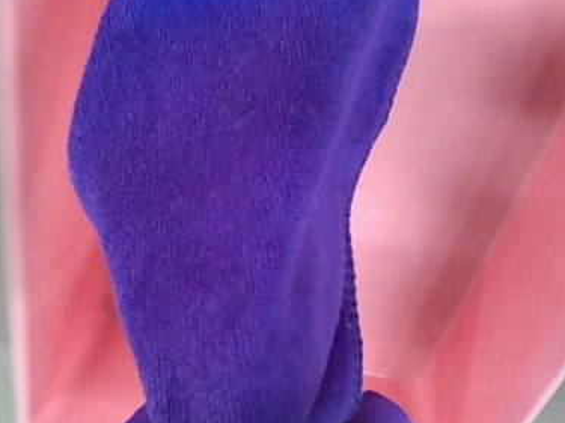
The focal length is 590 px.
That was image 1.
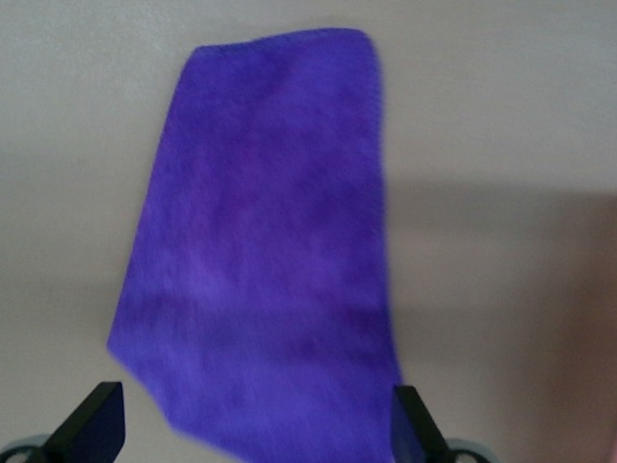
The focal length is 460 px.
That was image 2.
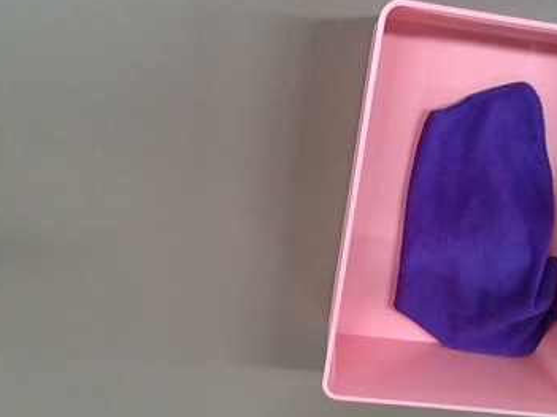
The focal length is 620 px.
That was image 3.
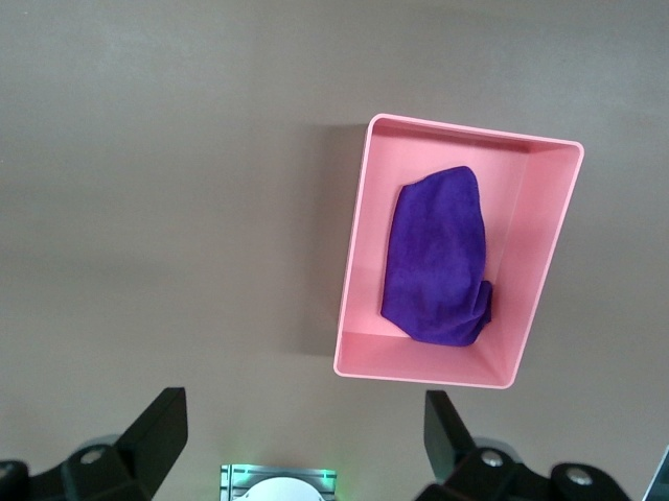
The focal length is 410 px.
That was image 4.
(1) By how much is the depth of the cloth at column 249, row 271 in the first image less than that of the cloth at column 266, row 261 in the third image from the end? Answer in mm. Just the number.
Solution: 161
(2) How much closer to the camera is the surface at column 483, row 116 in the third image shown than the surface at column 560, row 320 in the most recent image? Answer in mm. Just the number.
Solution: 92
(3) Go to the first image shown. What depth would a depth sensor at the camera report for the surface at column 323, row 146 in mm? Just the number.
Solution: 120
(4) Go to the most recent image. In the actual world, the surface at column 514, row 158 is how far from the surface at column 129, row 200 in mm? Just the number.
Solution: 515
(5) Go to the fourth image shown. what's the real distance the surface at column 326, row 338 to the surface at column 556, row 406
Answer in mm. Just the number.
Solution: 408
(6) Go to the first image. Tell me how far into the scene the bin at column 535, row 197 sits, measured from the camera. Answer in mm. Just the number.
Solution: 295
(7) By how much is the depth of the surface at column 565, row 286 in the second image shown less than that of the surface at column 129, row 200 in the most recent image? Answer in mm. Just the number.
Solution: 252
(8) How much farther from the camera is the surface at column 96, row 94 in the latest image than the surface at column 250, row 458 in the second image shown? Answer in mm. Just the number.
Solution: 182
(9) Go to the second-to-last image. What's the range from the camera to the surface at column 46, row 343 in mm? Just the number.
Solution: 615
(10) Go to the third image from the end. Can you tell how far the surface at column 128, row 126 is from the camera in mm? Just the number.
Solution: 252
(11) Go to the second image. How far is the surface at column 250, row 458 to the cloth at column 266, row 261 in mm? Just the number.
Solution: 144
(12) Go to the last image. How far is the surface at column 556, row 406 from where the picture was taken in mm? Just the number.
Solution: 670
